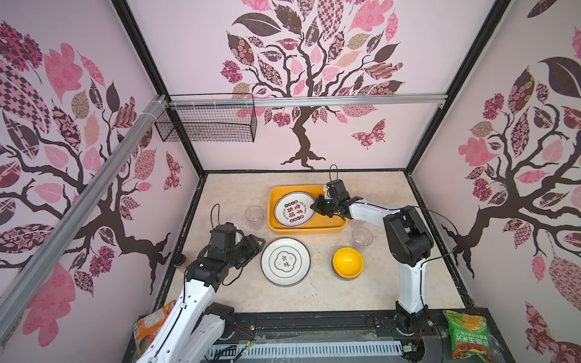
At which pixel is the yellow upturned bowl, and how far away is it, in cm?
(347, 263), 87.3 cm
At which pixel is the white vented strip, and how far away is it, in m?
(208, 351), 0.721 m
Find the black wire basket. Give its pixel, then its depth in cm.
(176, 124), 98.8 cm
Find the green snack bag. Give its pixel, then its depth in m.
(470, 337), 0.702 m
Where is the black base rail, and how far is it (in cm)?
(378, 325), 75.4 cm
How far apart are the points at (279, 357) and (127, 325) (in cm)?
53.2
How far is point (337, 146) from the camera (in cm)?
118.6
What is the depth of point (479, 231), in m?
0.813
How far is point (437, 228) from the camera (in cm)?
105.3
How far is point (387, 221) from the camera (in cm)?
55.9
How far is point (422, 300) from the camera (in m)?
0.640
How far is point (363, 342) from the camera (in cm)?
72.9
